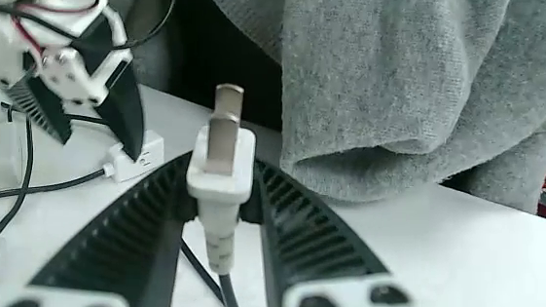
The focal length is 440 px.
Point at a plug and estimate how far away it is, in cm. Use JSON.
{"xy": [220, 170], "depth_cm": 11.4}
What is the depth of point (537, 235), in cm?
41.1
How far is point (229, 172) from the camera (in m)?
0.11
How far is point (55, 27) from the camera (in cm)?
21.5
